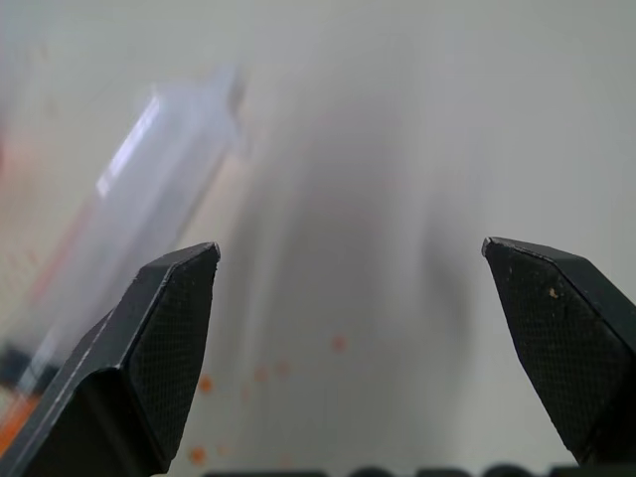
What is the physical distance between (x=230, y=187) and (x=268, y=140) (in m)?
0.03

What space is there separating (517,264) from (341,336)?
0.08 m

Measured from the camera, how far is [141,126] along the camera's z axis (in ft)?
0.69

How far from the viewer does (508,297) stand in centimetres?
9.3

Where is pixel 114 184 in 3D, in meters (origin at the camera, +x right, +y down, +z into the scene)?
(-0.099, -0.027, 0.197)

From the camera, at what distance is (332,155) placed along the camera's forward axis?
0.19m

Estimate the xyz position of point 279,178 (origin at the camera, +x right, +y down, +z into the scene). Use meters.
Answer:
(-0.016, -0.028, 0.188)

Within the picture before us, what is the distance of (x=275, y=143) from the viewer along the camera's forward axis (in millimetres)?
196

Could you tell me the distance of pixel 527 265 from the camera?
0.09 metres

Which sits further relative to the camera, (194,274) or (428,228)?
(428,228)

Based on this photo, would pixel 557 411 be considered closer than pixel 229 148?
Yes

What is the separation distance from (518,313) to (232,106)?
0.17 metres

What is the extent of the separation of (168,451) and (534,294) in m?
0.08

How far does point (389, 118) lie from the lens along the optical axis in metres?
0.19

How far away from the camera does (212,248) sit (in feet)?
0.32

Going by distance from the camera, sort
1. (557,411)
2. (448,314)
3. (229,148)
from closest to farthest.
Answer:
1. (557,411)
2. (448,314)
3. (229,148)

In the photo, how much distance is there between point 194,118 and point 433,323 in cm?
15.6

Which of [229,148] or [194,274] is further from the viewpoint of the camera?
[229,148]

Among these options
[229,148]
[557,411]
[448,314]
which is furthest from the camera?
[229,148]

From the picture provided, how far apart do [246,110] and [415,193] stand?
0.10m

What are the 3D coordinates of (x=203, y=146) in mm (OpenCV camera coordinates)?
(-56, -46, 201)

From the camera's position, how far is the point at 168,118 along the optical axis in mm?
210

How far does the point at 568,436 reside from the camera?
70 mm
